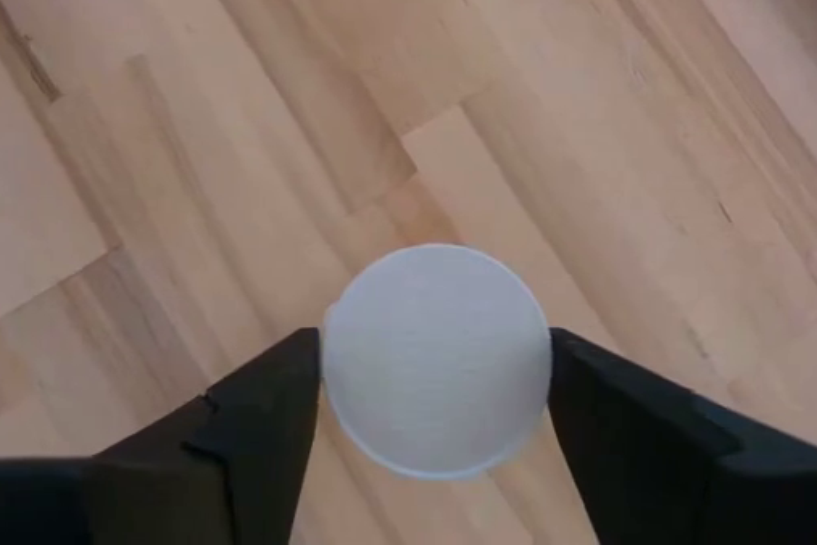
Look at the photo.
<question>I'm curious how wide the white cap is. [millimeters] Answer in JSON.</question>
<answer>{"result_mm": 44}</answer>
